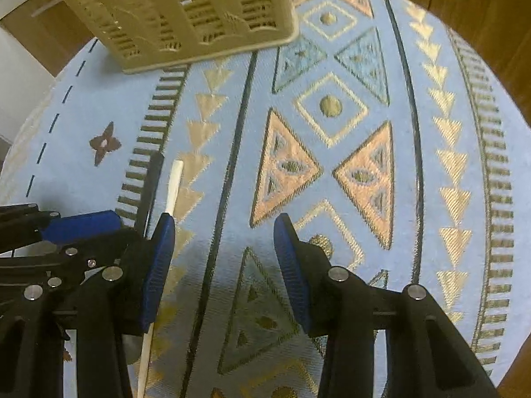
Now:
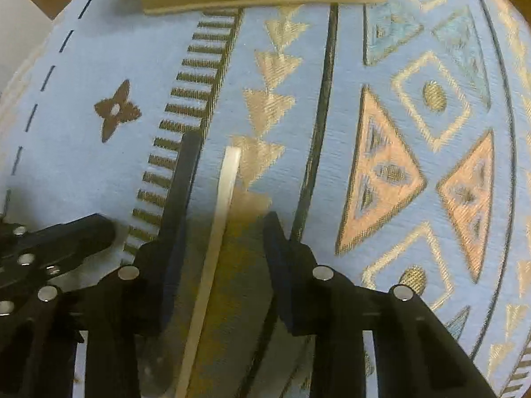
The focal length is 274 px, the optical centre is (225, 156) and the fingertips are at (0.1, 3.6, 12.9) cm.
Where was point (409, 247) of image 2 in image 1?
[311, 220]
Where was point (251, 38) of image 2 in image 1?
[194, 85]
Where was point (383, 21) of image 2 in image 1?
[291, 57]
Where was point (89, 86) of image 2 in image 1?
[85, 127]
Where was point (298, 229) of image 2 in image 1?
[222, 211]
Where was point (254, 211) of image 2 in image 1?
[192, 202]
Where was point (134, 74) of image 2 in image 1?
[116, 117]
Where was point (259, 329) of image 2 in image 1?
[199, 292]
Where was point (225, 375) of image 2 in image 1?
[177, 334]
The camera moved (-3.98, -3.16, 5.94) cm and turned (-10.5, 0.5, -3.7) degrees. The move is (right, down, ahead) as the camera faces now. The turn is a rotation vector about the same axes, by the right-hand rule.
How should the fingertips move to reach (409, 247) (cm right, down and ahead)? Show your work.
Match in image 1: (311, 220)
Lens distortion: too large to triangulate
Depth by eye ≈ 10.6 cm
Right of the camera ≈ 8.9 cm
Down from the camera ≈ 4.4 cm
Offset = (right, down, depth) - fingertips = (8.9, 4.4, 10.6) - (0.1, 3.6, 12.9) = (8.8, 0.8, -2.3) cm
Between the fingers? no
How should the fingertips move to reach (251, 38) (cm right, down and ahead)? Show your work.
Match in image 1: (194, 85)
Lens distortion: small
With the camera's turn undone = (194, 85) rotated by (10.5, -0.5, 3.7) degrees = (196, 26)
Parallax in x = 196 - 251 = -55 px
Pixels from centre = 196 - 225 = -29 px
Depth = (focal length · move right - pixels from centre · move ahead) / parallax = (274 · (-3.98) - (-29) · 5.94) / (-55) = (-1090.52 - (-172.26)) / (-55) = -918.26 / (-55) = 16.7 cm
Right of the camera ≈ 1.7 cm
Down from the camera ≈ -7.7 cm
Offset = (right, down, depth) - fingertips = (1.7, -7.7, 16.7) - (0.1, 3.6, 12.9) = (1.6, -11.3, 3.8) cm
Between the fingers? no
